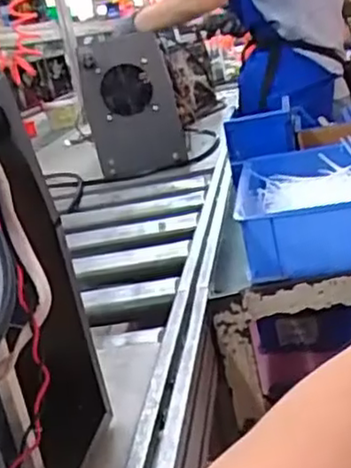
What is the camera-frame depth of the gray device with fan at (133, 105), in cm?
148.0
